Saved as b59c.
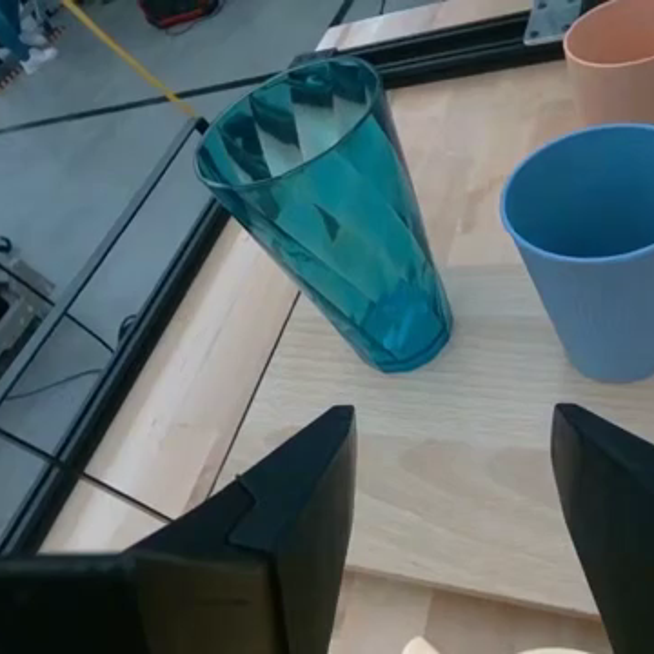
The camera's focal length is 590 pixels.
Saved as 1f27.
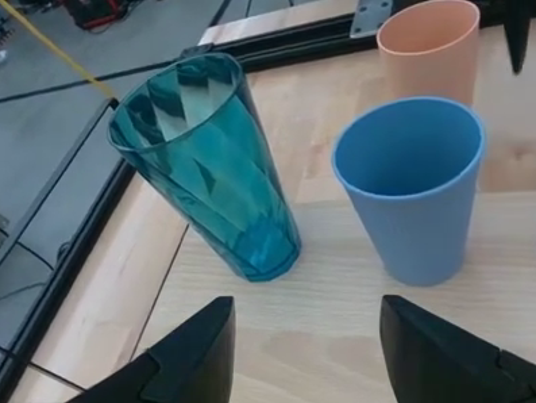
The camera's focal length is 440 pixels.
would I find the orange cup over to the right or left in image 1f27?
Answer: right
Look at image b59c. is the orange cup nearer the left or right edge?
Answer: right
